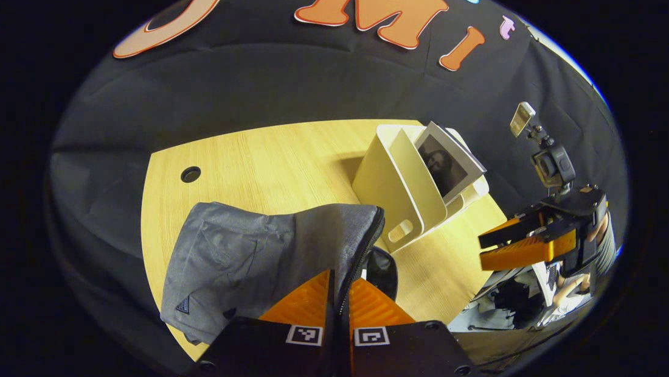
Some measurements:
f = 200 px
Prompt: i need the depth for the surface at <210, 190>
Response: 400 millimeters

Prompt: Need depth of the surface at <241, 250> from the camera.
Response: 307 millimeters

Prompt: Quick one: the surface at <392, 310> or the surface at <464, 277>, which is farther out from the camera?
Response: The surface at <464, 277>

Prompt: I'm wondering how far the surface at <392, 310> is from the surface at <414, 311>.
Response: 365 millimeters

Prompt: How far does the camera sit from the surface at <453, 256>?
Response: 440 millimeters

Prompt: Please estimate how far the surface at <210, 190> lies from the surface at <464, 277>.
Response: 715 millimeters

